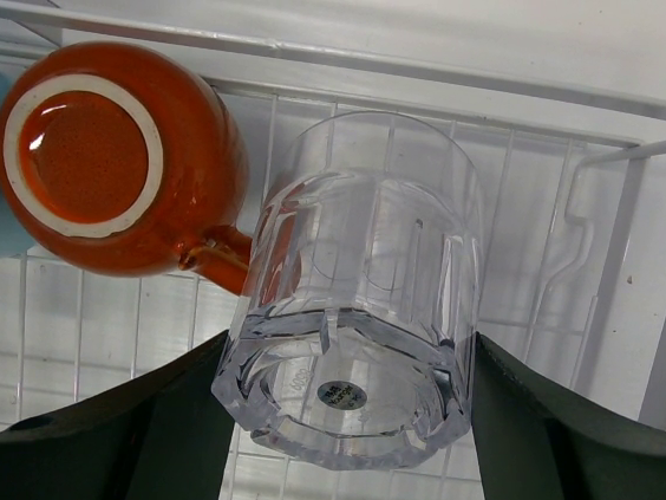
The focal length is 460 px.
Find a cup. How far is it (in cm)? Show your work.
Pixel: (122, 171)
Opposite edges: (111, 275), (143, 49)
Span in pixels = sqrt((143 - 111)^2 + (275 - 49)^2) = 228 px
True span: about 7.7 cm
Distance = focal length * true span / span in pixels = 460 * 7.7 / 228 = 15.5 cm
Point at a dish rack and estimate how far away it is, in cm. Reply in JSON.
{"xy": [605, 292], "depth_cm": 26.0}
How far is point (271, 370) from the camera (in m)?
0.117
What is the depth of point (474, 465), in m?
0.277
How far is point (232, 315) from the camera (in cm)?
26.0
